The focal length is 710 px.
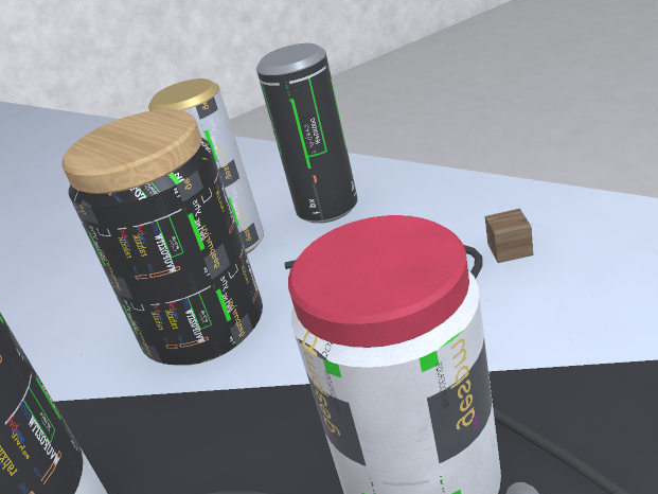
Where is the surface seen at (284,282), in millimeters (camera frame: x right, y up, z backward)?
(-33, -26, -515)

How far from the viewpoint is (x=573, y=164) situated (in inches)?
79.07

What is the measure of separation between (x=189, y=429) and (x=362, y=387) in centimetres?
18.2

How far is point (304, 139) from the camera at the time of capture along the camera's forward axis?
52.9 cm

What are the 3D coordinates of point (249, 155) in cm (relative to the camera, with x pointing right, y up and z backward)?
(-8.1, 9.3, -71.7)

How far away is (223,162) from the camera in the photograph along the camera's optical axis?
1.685ft

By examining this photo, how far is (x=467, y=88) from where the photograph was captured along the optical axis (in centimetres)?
261.7

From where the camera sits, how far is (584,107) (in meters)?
2.287

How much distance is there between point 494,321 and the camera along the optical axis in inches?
17.06

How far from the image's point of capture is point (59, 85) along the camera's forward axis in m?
2.499

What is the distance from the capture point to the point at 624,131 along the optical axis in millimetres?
2102

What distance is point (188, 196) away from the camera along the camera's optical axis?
40.0cm

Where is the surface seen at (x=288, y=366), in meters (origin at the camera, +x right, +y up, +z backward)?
(-0.025, -0.074, -0.438)
